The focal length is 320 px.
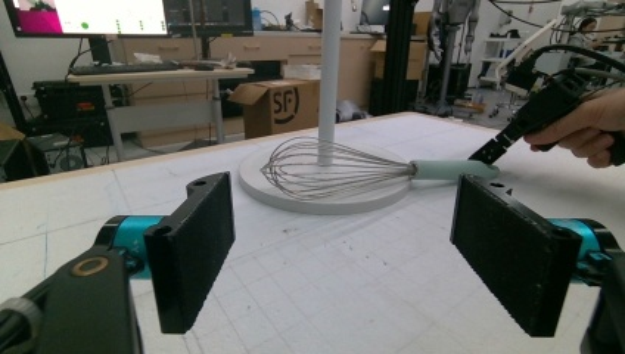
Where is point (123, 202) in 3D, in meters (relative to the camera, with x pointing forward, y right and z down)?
(0.323, -0.193, 0.026)

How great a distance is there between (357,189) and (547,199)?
209 millimetres

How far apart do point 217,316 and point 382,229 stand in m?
0.16

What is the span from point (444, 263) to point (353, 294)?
0.08 m

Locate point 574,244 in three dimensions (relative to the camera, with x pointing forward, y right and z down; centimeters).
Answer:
(6.1, 5.1, 1.3)

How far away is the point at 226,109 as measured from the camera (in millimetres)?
2671

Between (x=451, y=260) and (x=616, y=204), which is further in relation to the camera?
(x=616, y=204)

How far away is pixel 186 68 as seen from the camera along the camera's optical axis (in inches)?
62.10

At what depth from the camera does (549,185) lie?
0.38 meters

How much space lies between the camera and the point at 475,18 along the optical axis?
328.3cm

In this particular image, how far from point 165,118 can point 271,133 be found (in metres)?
0.64

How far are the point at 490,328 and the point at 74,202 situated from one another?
37.7cm

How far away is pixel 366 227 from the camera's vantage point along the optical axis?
0.944 feet

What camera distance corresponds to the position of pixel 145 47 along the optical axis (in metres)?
2.02

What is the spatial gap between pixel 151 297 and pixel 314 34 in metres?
3.01

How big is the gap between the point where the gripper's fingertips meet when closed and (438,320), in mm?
131

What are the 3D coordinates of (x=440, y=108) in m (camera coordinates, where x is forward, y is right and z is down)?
(3.454, 1.376, -0.740)

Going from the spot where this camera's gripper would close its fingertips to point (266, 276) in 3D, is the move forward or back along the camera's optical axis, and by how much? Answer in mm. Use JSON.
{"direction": "forward", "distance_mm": 114}

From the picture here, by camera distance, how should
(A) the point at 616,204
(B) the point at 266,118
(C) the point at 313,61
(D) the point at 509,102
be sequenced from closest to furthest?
(A) the point at 616,204 < (B) the point at 266,118 < (C) the point at 313,61 < (D) the point at 509,102

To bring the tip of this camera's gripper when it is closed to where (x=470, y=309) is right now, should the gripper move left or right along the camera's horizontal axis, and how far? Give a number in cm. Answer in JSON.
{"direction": "right", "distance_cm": 9.1}

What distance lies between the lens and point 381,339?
0.18m

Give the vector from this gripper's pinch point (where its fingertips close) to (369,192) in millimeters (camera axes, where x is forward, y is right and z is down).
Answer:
(217, 49, 9)

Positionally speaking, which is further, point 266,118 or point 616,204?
point 266,118

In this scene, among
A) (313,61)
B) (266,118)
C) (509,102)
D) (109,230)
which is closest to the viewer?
(109,230)

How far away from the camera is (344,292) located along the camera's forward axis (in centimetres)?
21.4

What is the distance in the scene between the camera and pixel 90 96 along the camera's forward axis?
2.01 metres

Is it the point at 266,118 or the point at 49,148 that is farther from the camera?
the point at 266,118
